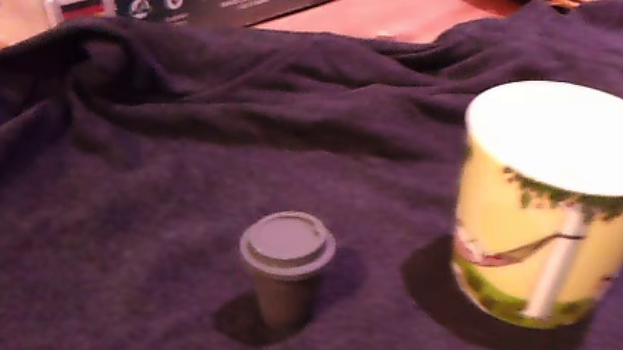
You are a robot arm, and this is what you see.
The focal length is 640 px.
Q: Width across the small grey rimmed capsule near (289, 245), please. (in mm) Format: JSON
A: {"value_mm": 31}
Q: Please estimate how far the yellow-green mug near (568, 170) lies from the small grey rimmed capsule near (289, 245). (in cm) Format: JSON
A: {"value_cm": 10.8}
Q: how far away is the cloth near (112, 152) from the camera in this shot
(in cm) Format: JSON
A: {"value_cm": 34.3}
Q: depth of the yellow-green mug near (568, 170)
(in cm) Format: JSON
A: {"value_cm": 23.4}
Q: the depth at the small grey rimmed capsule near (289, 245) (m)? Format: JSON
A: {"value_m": 0.243}
